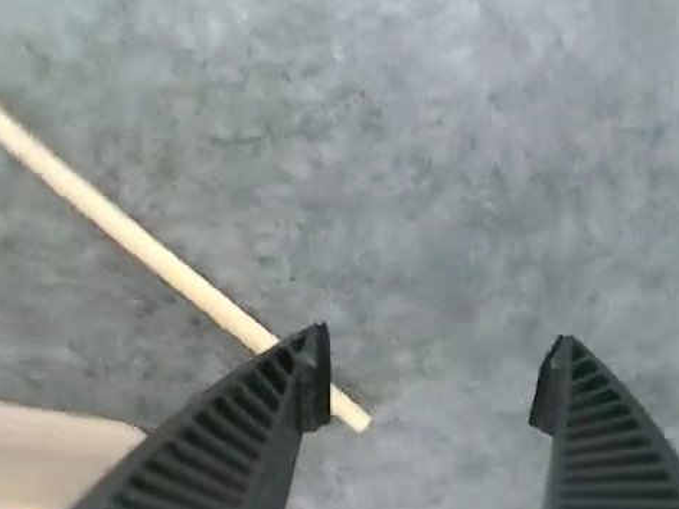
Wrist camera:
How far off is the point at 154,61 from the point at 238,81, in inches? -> 0.8in
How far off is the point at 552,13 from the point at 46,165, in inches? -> 5.0in
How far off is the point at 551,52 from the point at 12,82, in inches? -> 5.1in
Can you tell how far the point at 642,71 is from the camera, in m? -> 0.153m
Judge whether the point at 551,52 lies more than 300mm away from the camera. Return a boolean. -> false
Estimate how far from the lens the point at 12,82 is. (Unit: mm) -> 160mm
